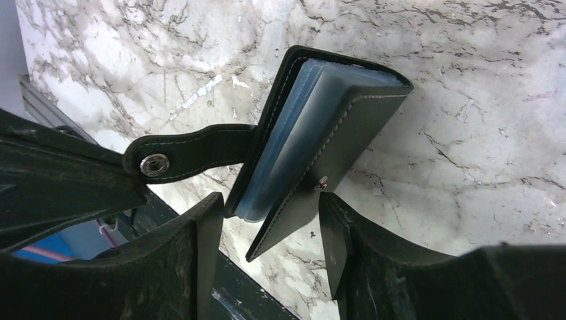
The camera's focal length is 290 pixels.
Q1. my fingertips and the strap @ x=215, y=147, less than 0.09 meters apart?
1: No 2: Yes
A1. 2

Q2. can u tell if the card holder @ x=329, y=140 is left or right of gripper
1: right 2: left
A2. 1

